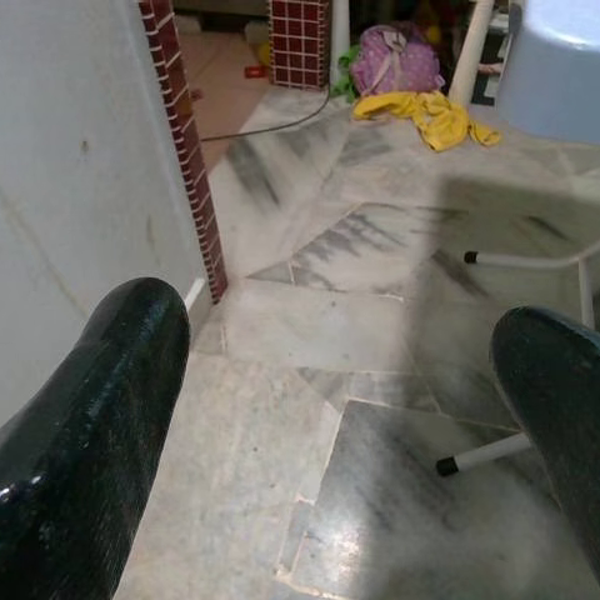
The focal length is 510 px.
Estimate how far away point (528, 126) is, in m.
0.24
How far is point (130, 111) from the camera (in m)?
0.67
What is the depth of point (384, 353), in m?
0.97
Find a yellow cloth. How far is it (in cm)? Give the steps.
Position in the image: (443, 124)
Edges: (374, 95), (493, 144)
Size in the image = sqrt((493 - 374)^2 + (144 - 95)^2) = 129 px
True size ≈ 36.5 cm
Depth = focal length * true size / size in the image = 510 * 36.5 / 129 = 144.3 cm
